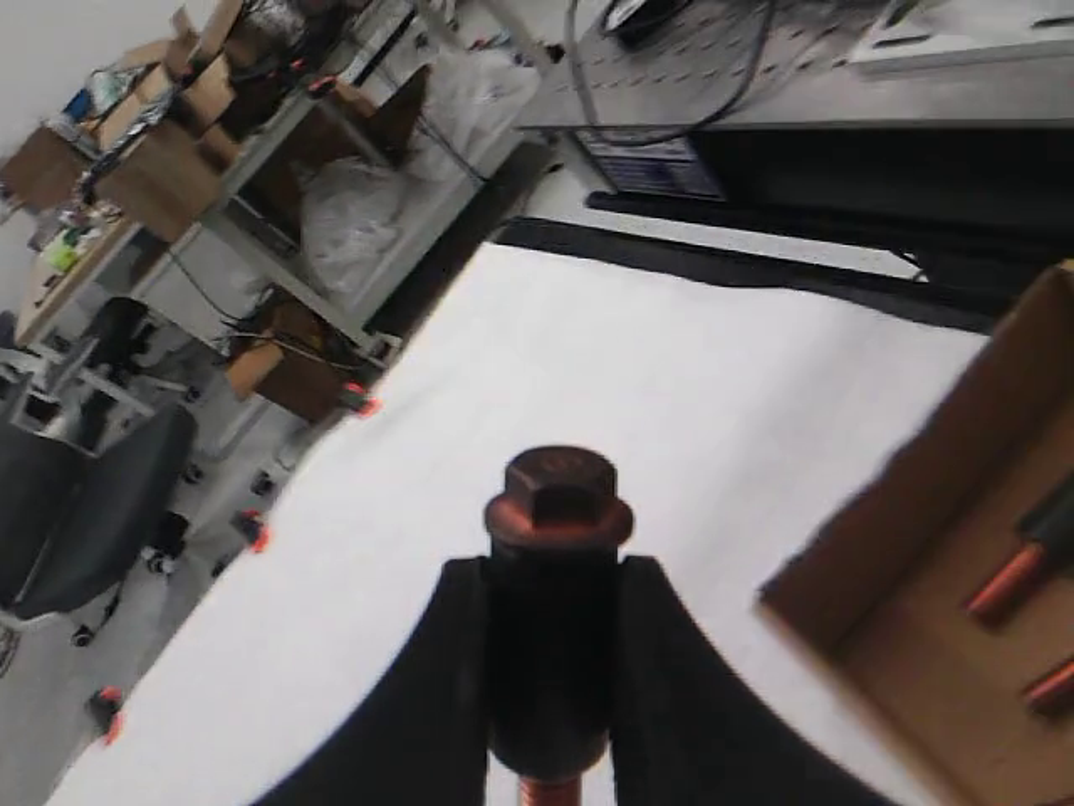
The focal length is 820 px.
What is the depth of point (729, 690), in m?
0.08
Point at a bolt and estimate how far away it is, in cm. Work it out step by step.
Pixel: (557, 502)
Endpoints: (495, 498), (616, 498)
Apparent size = 616 - 495 = 121 px
True size: about 1.6 cm
Depth = focal length * true size / apparent size = 820 * 1.6 / 121 = 10.8 cm
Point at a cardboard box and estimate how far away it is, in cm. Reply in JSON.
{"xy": [878, 588], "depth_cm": 28.6}
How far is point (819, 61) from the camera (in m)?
0.44
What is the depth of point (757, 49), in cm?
46.9
